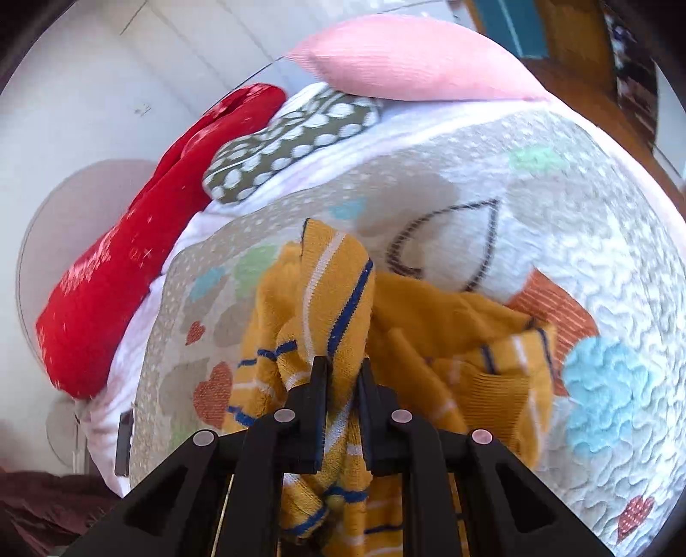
In three-dimensional space, how far apart are the point at <184, 100> and the point at <209, 186> in metres? Answer: 2.01
Which is farther from the spot the photo was taken from, the point at <528, 222> or the point at <155, 257>? Answer: point at <155, 257>
Where along the depth axis is the point at <532, 438>, counting from the camera in metres? Answer: 0.11
Work out how far the point at <530, 442> is from the camera's viewpoint. I need it in metres. Answer: 0.11
Give me the depth of the point at <184, 100>. I need it in metres. Answer: 1.48
